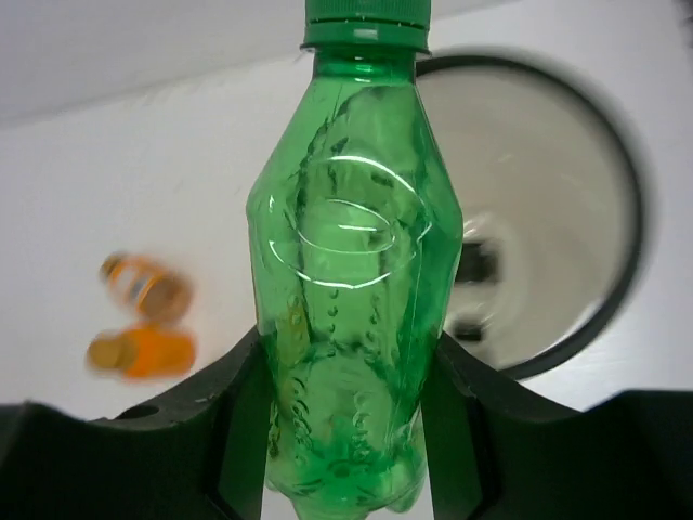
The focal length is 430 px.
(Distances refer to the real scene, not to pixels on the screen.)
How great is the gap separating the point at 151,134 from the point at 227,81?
0.134 metres

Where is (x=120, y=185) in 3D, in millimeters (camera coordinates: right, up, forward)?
(-327, 109, 598)

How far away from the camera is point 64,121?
2.114ft

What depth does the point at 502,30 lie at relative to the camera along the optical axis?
0.505m

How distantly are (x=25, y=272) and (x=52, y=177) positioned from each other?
5.74 inches

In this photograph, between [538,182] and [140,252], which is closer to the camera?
[538,182]

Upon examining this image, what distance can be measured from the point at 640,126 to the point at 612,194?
288mm

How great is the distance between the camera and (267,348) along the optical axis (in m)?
0.112

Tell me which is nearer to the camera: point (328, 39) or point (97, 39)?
point (328, 39)

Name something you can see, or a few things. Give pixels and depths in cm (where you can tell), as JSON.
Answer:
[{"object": "green bottle", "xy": [352, 281], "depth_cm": 9.9}, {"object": "bin", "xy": [478, 265]}]

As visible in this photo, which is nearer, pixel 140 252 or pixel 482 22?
pixel 482 22

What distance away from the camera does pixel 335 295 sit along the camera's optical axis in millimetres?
99

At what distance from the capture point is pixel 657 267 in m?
0.423

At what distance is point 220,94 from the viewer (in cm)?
58.6

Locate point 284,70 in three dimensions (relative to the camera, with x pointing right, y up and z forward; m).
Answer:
(-0.091, 0.257, 0.568)

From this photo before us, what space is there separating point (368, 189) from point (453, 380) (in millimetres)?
46

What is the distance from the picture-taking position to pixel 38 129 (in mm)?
654

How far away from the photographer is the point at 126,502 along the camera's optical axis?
0.030 metres
